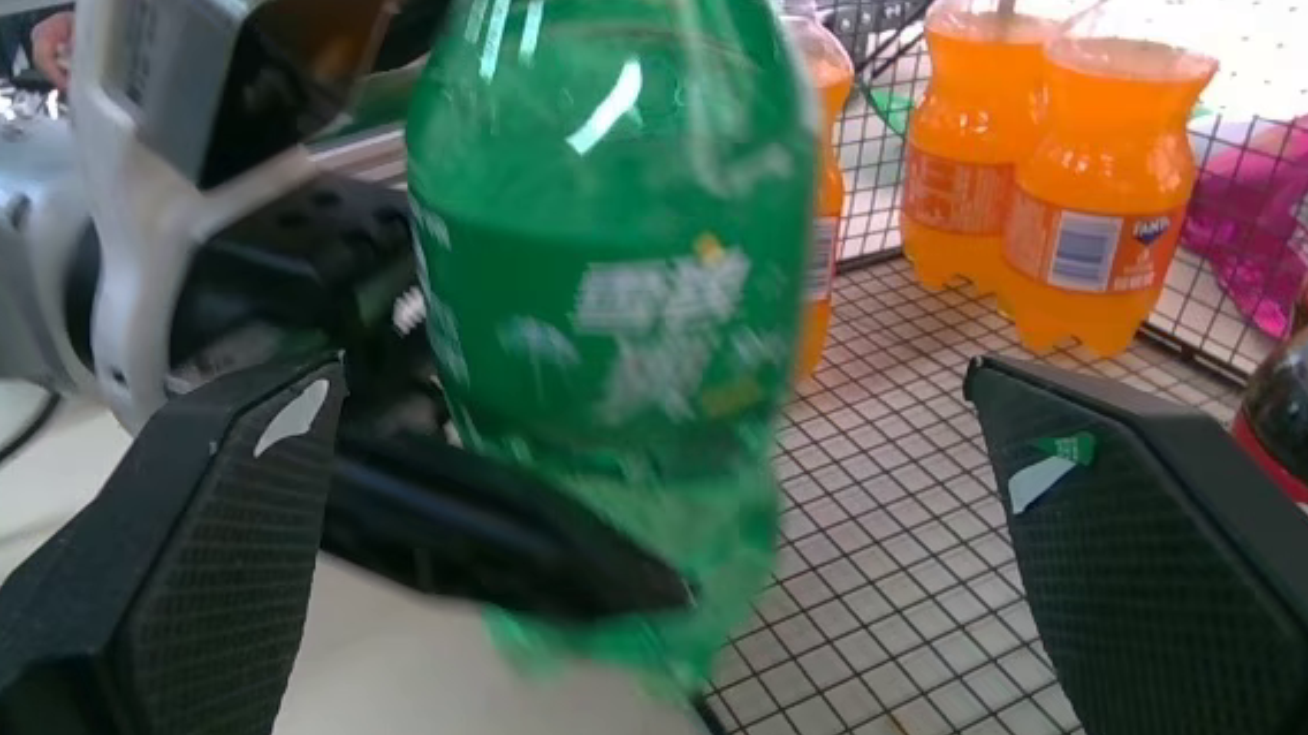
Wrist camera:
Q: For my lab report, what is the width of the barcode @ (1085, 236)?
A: approx. 2.0 cm
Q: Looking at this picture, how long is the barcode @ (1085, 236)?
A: approx. 3.0 cm
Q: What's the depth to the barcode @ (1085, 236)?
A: approx. 33.9 cm
